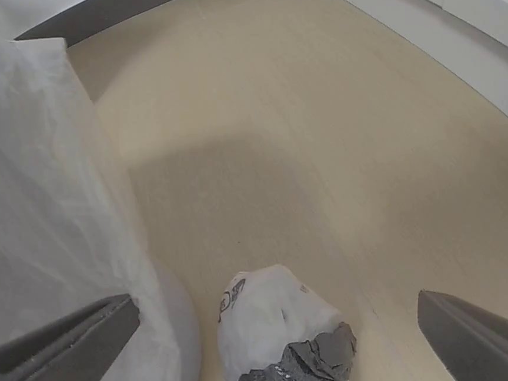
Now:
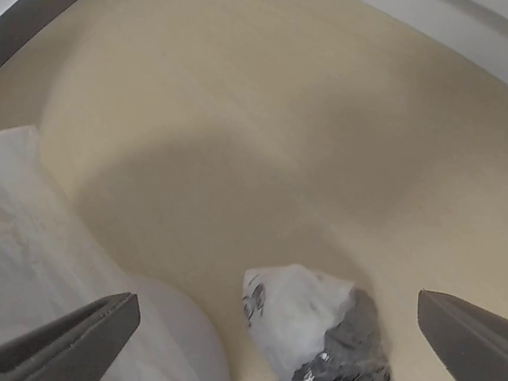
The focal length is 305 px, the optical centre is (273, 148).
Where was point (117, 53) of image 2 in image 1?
[191, 52]
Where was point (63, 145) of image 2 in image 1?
[116, 117]
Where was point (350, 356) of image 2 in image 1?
[305, 380]
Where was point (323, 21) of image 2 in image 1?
[386, 65]
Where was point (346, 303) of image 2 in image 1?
[323, 326]
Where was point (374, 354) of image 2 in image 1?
out of view
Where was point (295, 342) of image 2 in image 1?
[253, 344]
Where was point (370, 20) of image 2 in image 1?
[432, 73]
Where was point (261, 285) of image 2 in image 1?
[243, 279]
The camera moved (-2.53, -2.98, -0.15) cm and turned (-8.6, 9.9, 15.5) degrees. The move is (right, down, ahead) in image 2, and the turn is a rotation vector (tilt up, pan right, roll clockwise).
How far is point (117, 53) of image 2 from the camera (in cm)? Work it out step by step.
Same point in image 1: (191, 52)
Lens distortion: too large to triangulate
Estimated depth ≈ 46.8 cm
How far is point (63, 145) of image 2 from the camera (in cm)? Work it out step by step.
Same point in image 1: (116, 117)
Lens distortion: too large to triangulate
Estimated depth ≈ 39.5 cm
